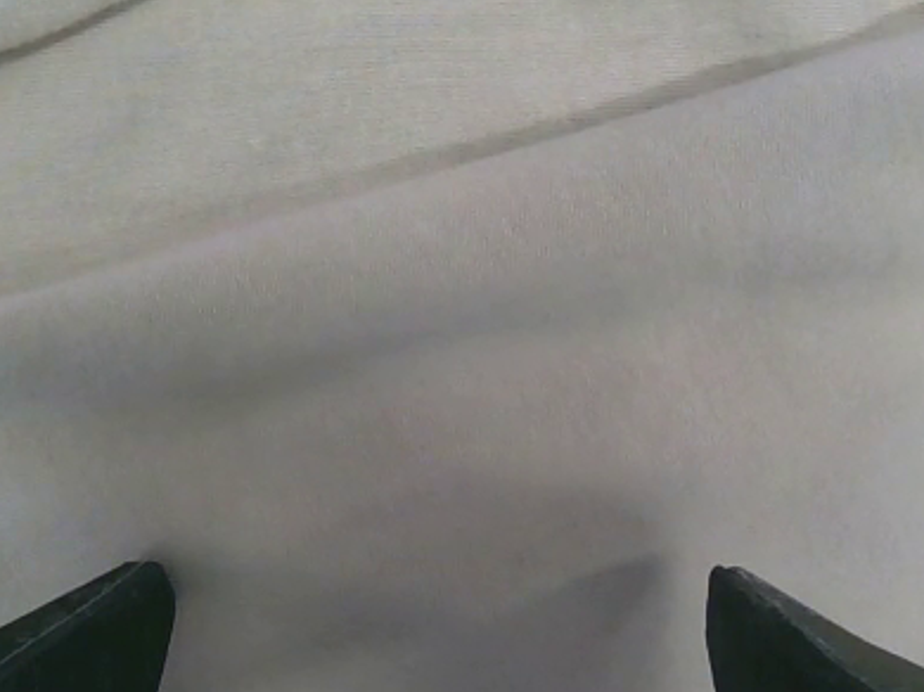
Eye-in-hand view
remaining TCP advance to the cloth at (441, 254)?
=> about 4.1cm
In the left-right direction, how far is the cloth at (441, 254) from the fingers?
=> 0.1cm to the right
